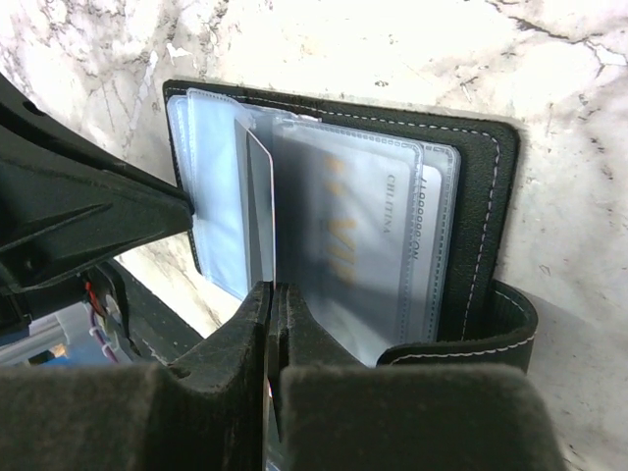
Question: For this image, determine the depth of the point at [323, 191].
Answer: 141 mm.

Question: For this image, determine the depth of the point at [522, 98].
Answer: 98 mm.

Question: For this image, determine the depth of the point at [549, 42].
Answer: 91 mm.

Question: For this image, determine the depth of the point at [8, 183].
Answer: 165 mm.

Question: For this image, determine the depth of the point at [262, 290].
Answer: 130 mm.

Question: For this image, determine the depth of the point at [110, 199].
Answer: 179 mm.

